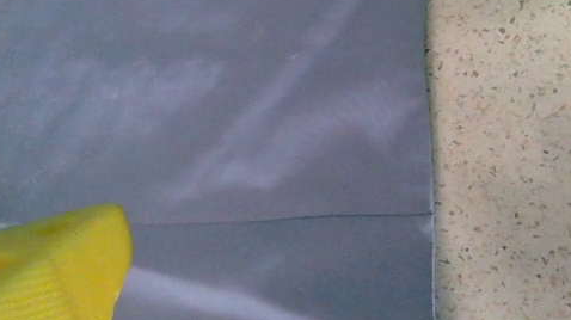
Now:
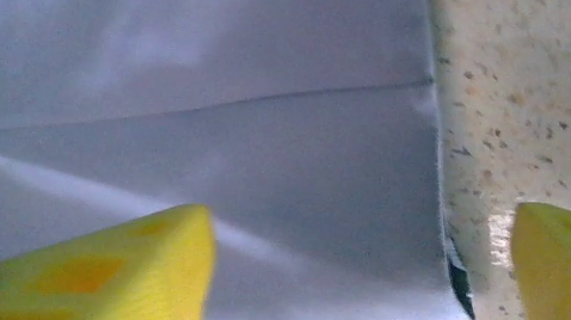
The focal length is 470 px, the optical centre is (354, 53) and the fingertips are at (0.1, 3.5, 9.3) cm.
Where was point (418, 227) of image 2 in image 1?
[416, 310]
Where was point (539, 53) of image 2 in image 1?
[491, 203]
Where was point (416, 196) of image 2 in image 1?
[416, 288]
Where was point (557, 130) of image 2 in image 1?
[500, 250]
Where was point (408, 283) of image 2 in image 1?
out of view
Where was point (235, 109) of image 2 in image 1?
[295, 222]
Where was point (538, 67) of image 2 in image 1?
[490, 211]
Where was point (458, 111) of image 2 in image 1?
[443, 235]
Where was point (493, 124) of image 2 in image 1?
[464, 244]
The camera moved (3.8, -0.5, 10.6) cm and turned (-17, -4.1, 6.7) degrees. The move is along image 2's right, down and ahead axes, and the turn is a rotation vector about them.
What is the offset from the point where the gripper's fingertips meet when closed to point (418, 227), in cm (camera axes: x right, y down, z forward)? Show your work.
Same point in image 1: (416, 310)
Lens distortion: small
Without the rotation = (416, 310) rotated by (17, 4.1, -6.7) degrees = (462, 143)
Shift in y = 143 − 227 = -84 px
Pixels from centre = 143 − 53 = 90 px
Depth = (focal length × move down − pixels from centre × move ahead) ÷ shift = (470 × (-0.5) − 90 × 10.6) ÷ (-84) = (-235 − 954) ÷ (-84) = -1189 ÷ (-84) = 14.2 cm
Right of the camera = (x − centre x) × depth ÷ focal length = (418 − 354) × 14.2 ÷ 470 = 1.9 cm
Down from the camera = (y − centre y) × depth ÷ focal length = (227 − 53) × 14.2 ÷ 470 = 5.3 cm
From the fingertips = (right, down, depth) − fingertips = (1.9, 5.3, 14.2) − (0.1, 3.5, 9.3) = (1.8, 1.8, 4.9) cm
Between the fingers? no
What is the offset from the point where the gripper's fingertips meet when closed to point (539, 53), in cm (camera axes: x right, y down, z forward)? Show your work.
Same point in image 1: (491, 203)
Lens distortion: small, but the point shifts too little to triangulate reliably
Estimated depth ≈ 11.9 cm
Right of the camera = (x − centre x) × depth ÷ focal length = (539 − 354) × 11.9 ÷ 470 = 4.7 cm
Down from the camera = (y − centre y) × depth ÷ focal length = (53 − 53) × 11.9 ÷ 470 = 0.0 cm
From the fingertips = (right, down, depth) − fingertips = (4.7, 0.0, 11.9) − (0.1, 3.5, 9.3) = (4.6, -3.5, 2.6) cm
Between the fingers? no
